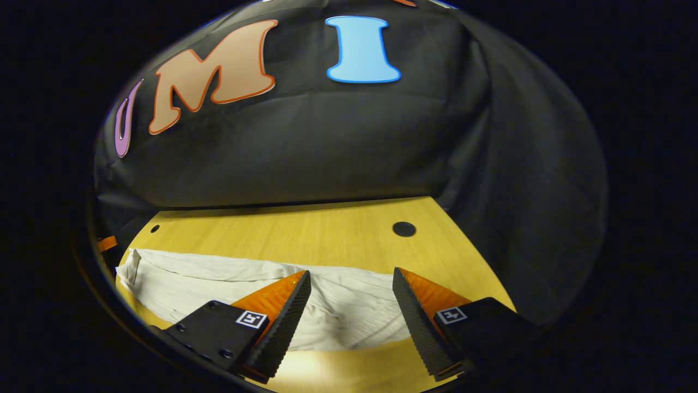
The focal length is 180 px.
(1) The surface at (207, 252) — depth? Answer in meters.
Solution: 0.283
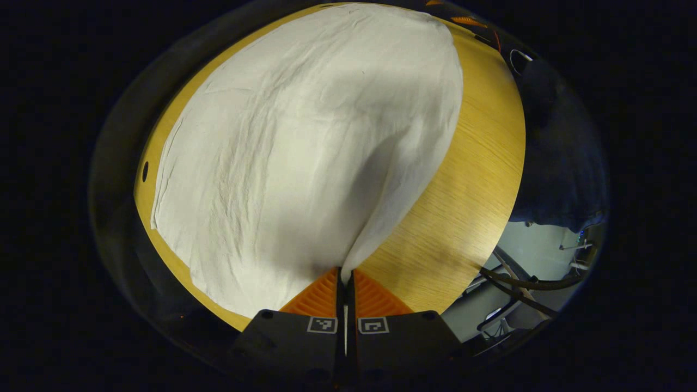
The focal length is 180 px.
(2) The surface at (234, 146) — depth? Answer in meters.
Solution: 0.140
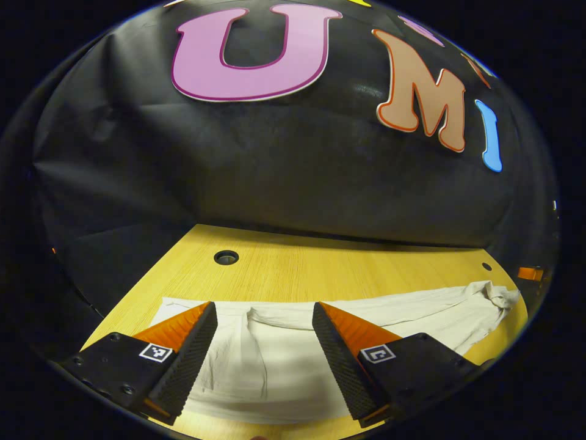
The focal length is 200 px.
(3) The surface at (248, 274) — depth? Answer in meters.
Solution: 0.349
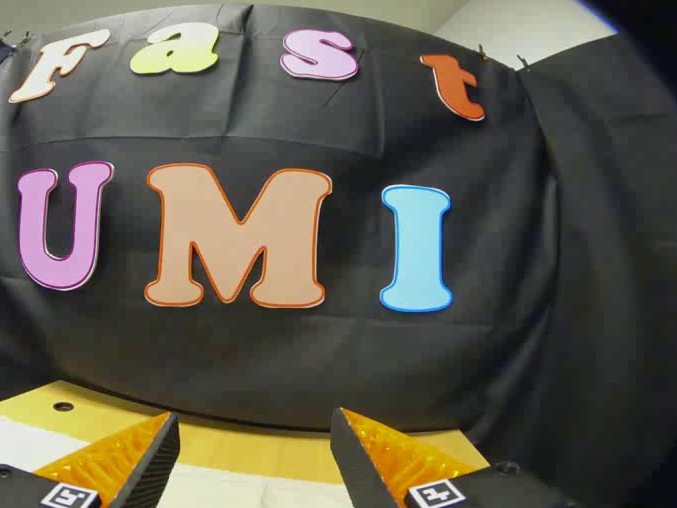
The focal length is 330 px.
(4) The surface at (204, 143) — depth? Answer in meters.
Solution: 0.550
